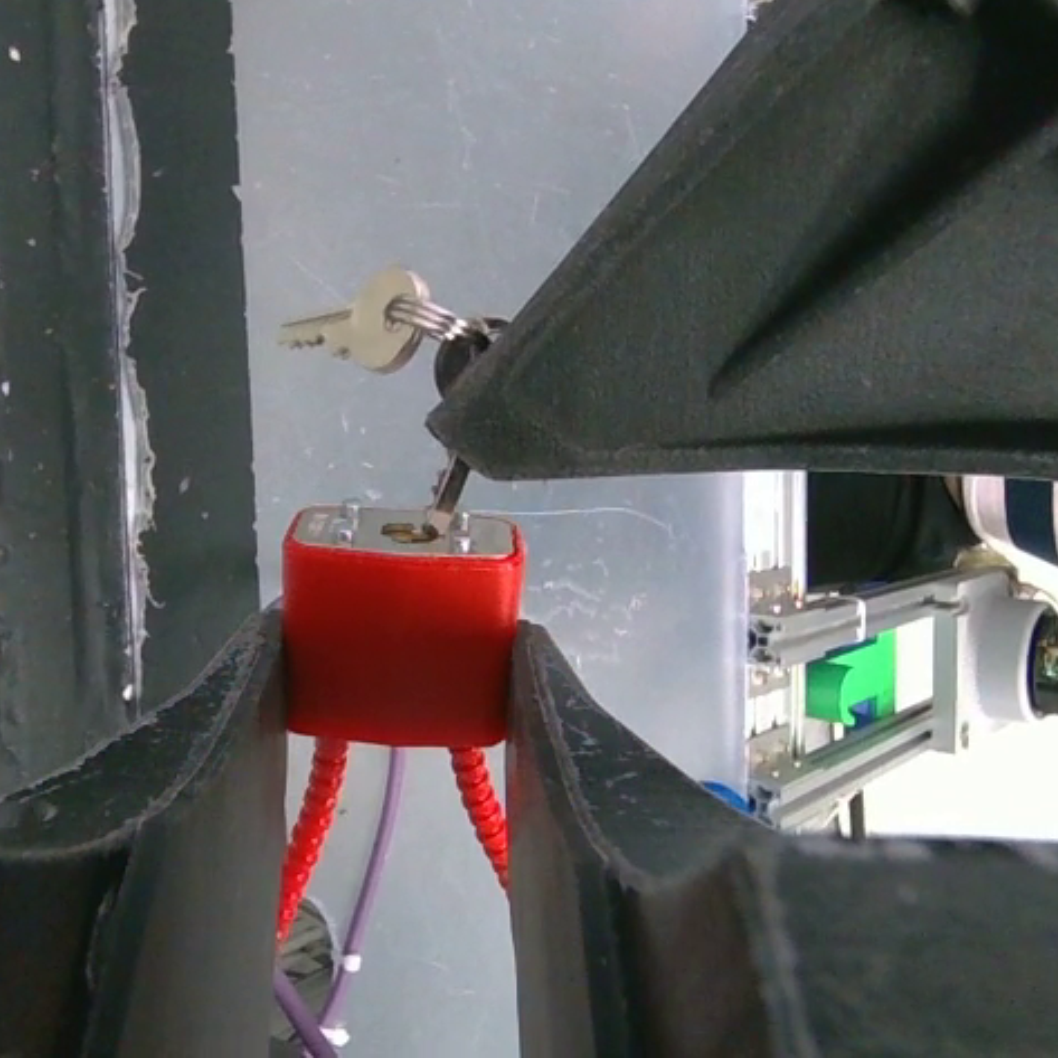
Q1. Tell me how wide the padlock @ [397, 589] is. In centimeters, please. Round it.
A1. 3 centimeters.

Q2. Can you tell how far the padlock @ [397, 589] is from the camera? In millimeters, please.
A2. 130 millimeters.

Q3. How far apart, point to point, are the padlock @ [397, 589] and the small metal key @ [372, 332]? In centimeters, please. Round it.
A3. 3 centimeters.

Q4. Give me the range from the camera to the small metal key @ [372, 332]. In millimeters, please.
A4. 128 millimeters.

